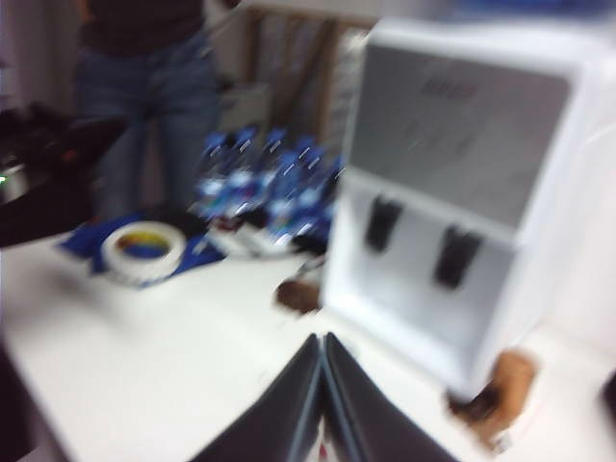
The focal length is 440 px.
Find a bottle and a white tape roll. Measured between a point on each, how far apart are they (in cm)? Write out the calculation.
Bottle: pixel (285, 187), depth ≈ 82.6 cm
White tape roll: pixel (131, 269), depth ≈ 64.4 cm
Difference across the image ≈ 25.5 cm
Depth difference = 82.6 - 64.4 = 18.2 cm
Distance = sqrt(difference across the image^2 + depth difference^2) = sqrt(25.5^2 + 18.2^2) = 31.3 cm
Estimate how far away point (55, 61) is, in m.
3.14
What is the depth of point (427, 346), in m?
0.59
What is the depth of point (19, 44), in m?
2.92
